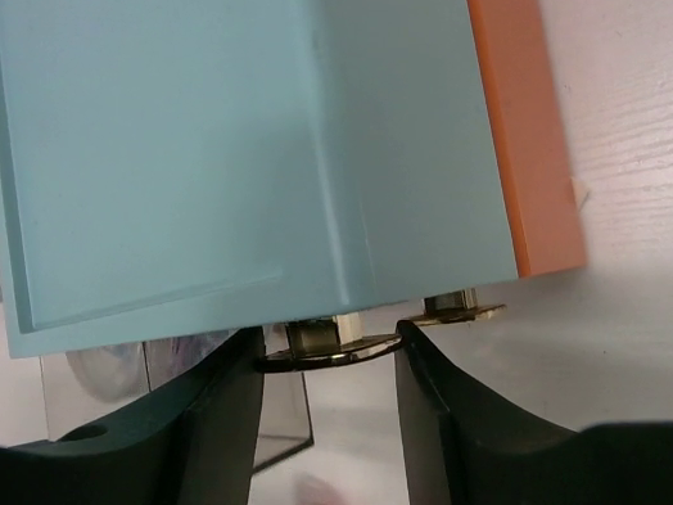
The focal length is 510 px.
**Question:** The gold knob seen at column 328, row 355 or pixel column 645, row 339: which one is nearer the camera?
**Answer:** the gold knob seen at column 328, row 355

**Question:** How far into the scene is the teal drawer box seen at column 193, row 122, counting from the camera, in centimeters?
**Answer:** Close to 10.9 cm.

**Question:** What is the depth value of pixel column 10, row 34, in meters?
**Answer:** Around 0.176 m.

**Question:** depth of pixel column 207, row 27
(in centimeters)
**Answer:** Around 10.4 cm.

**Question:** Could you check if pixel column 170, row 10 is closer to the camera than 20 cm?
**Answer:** yes

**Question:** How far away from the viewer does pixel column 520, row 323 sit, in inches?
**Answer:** The camera is 8.3 in from pixel column 520, row 323.

